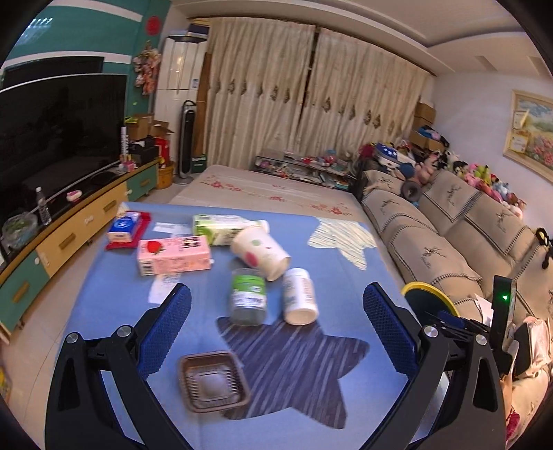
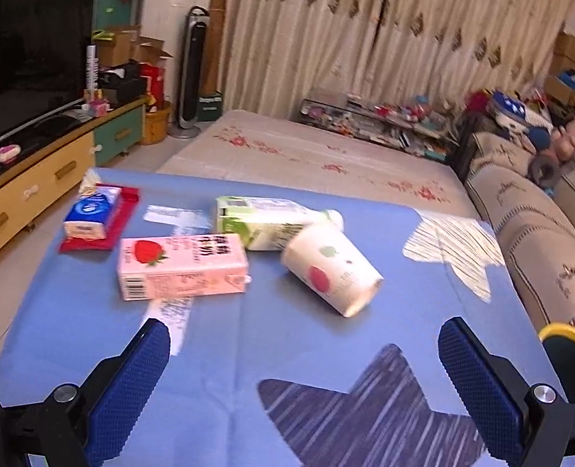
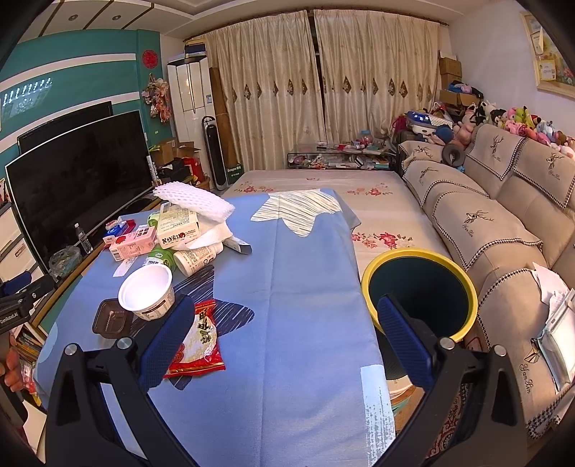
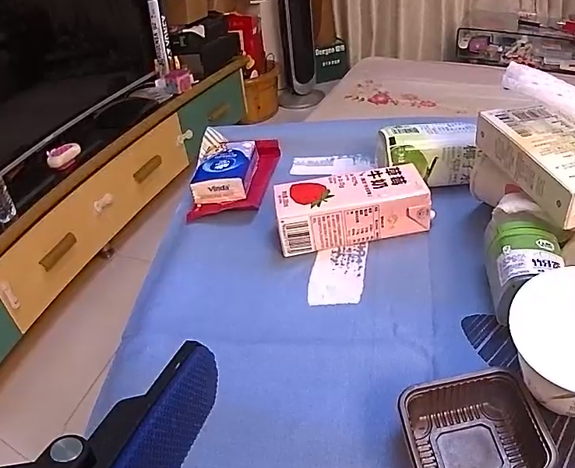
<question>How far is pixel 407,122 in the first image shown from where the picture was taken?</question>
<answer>Pixel 407,122 in the first image shown lies at roughly 234 centimetres from the camera.</answer>
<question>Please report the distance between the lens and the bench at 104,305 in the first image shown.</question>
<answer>The distance between the lens and the bench at 104,305 in the first image shown is 23 centimetres.</answer>
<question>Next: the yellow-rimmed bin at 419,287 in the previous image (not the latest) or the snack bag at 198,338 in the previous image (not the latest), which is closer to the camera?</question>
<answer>In the comparison between the yellow-rimmed bin at 419,287 in the previous image (not the latest) and the snack bag at 198,338 in the previous image (not the latest), the closer to the camera is the snack bag.</answer>
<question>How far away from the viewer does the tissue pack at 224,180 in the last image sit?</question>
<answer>The z-distance from the camera to the tissue pack at 224,180 in the last image is 45 centimetres.</answer>
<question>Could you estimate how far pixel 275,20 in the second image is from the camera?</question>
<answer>From where the picture was taken, pixel 275,20 in the second image is about 236 centimetres away.</answer>
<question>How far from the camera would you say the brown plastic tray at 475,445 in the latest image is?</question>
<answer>The range from the camera to the brown plastic tray at 475,445 in the latest image is 23 centimetres.</answer>
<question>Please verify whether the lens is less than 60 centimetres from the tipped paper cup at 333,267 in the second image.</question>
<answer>yes</answer>
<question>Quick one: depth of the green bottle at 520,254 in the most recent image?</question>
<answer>The green bottle at 520,254 in the most recent image is at a depth of 28 centimetres.</answer>
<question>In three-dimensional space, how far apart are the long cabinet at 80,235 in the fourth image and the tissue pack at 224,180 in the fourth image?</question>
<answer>The 3D distance between the long cabinet at 80,235 in the fourth image and the tissue pack at 224,180 in the fourth image comes to 123 centimetres.</answer>
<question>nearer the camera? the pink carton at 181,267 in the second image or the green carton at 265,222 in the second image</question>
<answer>From the camera's viewpoint, the closer of the pink carton at 181,267 in the second image and the green carton at 265,222 in the second image is the pink carton.</answer>
